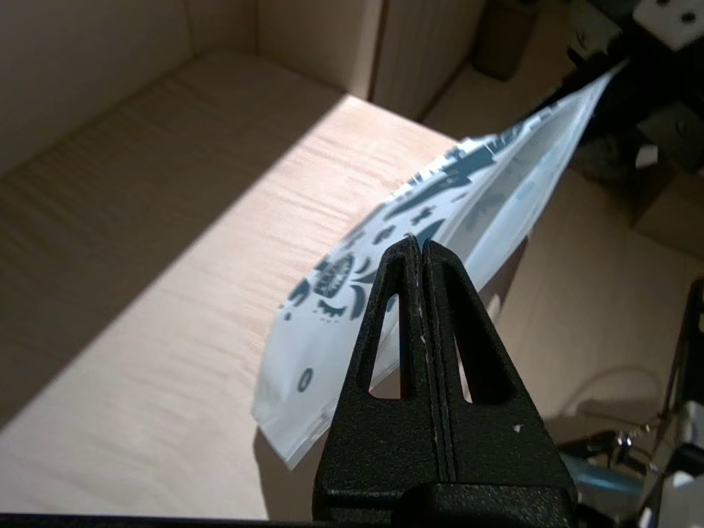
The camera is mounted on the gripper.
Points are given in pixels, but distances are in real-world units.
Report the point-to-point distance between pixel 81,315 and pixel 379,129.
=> 28.1 cm
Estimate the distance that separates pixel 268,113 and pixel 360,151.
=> 9.1 cm
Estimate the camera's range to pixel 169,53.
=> 43.9 cm
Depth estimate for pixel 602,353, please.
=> 118.4 cm
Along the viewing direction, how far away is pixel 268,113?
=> 43.0 cm
